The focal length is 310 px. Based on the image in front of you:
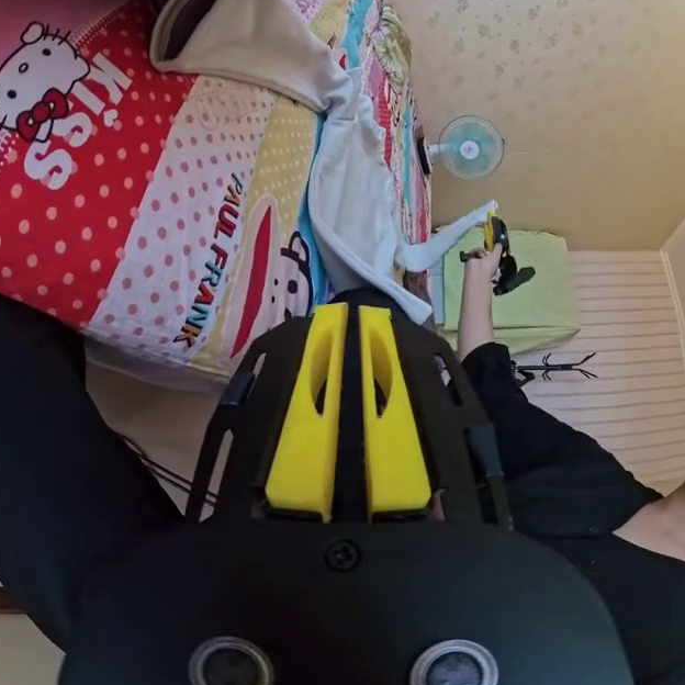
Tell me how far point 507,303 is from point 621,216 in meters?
1.32

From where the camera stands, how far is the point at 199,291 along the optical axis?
0.26 m

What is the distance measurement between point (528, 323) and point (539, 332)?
0.13 meters

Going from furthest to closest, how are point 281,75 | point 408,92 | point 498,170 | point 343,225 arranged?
point 498,170
point 408,92
point 343,225
point 281,75

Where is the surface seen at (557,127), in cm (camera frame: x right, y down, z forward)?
(129.8, -127.6, 130.6)

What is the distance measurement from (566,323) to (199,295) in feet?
8.74

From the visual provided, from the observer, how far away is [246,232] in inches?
11.86

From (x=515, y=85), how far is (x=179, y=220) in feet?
6.23

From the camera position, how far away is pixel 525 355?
93.84 inches

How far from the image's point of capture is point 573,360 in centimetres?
223.7

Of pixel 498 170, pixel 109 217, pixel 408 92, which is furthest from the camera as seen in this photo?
pixel 498 170

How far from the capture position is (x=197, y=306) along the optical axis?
0.26 metres

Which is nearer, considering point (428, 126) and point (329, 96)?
point (329, 96)

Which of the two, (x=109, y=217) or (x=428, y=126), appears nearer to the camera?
(x=109, y=217)

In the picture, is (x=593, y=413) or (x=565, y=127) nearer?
(x=565, y=127)

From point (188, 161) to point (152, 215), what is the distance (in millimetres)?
64

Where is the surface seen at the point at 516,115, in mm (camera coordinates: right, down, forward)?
(1015, -1309, 1326)

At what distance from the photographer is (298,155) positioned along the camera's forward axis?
39.7cm

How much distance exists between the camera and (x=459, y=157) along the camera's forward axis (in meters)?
1.44

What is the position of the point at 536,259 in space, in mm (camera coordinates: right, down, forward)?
(1606, -664, 2204)

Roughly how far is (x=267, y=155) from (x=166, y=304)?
0.733 ft

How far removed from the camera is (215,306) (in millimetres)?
281

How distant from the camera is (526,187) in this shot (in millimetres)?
1841
